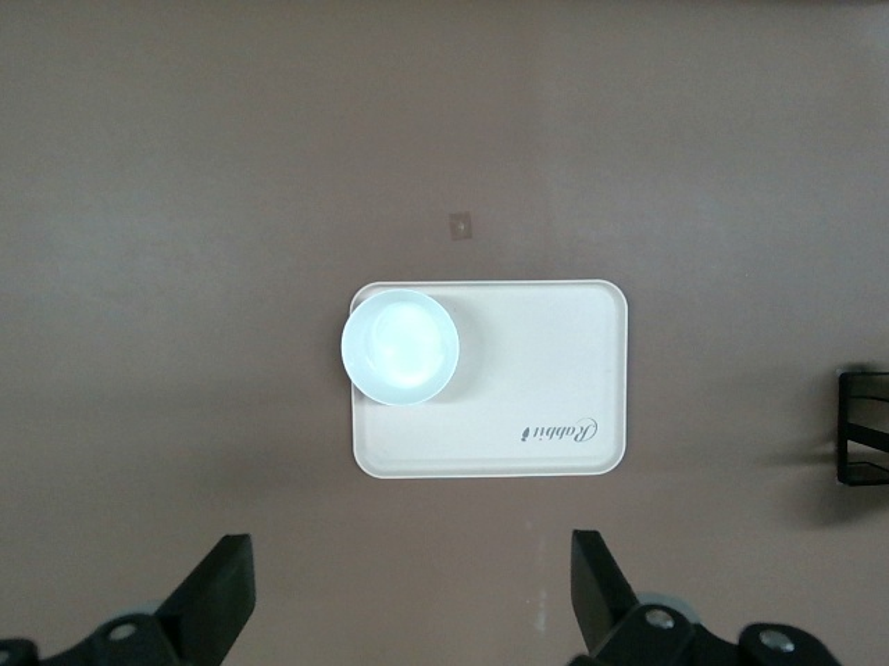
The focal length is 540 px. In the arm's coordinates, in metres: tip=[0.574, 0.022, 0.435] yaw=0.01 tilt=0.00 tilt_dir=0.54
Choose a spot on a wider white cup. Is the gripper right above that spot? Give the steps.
Wider white cup: pixel (399, 336)
Spot straight below the gripper: (438, 364)
Offset right in the picture ≈ -0.042 m
Offset up in the picture ≈ 0.029 m
Picture right, in the arm's axes = (cos(yaw), sin(yaw)) = (cos(0.01), sin(0.01)) = (1.000, 0.010)
Picture up, in the arm's axes = (-sin(yaw), cos(yaw)) = (-0.010, 1.000)
Move = offset right × picture right + offset up × picture up = -0.042 × (1.000, 0.010) + 0.029 × (-0.010, 1.000) = (-0.042, 0.029) m
New position = tip + move = (0.574, 0.022) + (-0.042, 0.029) = (0.532, 0.051) m
Distance to move = √((-0.042)² + 0.029²) = 0.051 m
Lined up (within 0.02 m)? 0.051 ≥ 0.02, so no
